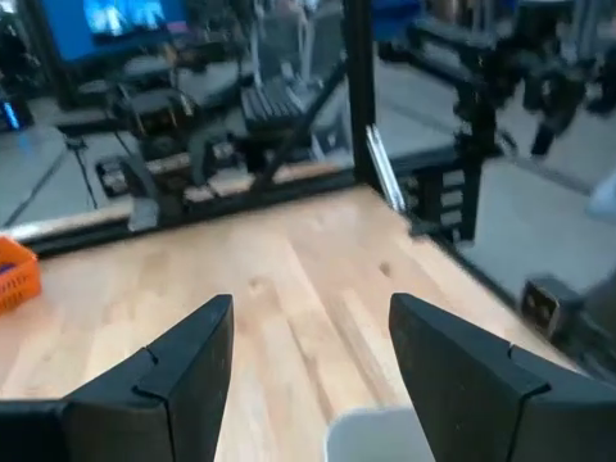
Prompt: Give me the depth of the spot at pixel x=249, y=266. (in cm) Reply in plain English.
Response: The distance between the lens and the spot at pixel x=249, y=266 is 60 cm.

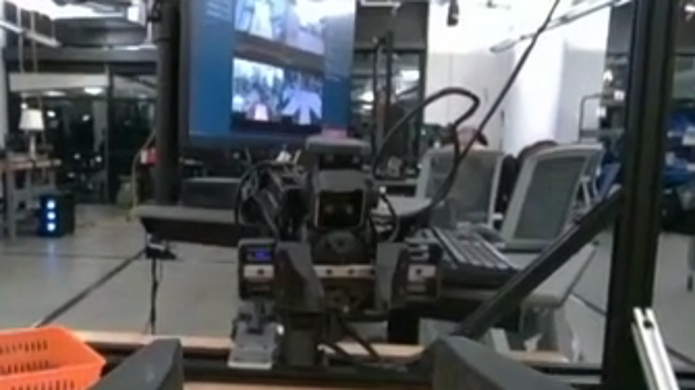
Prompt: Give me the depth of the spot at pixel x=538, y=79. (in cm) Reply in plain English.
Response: The distance between the lens and the spot at pixel x=538, y=79 is 532 cm.

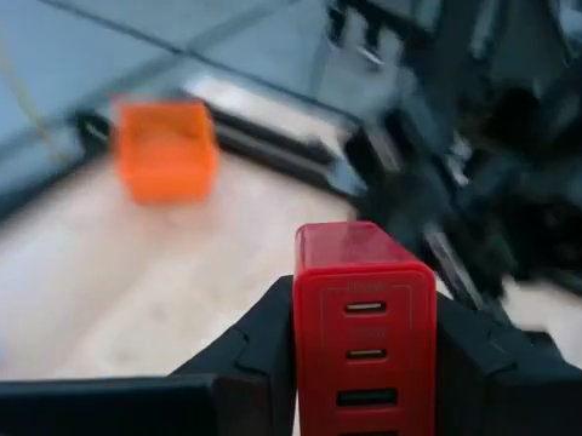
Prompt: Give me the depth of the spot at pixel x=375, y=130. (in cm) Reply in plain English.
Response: The distance between the lens and the spot at pixel x=375, y=130 is 20 cm.

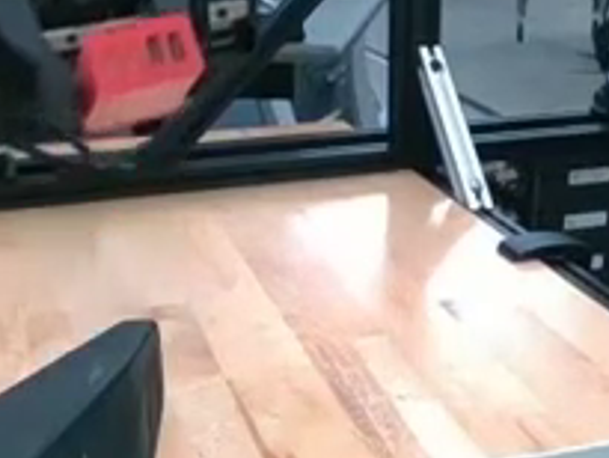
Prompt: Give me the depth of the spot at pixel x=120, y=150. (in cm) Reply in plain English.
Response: The distance between the lens and the spot at pixel x=120, y=150 is 81 cm.

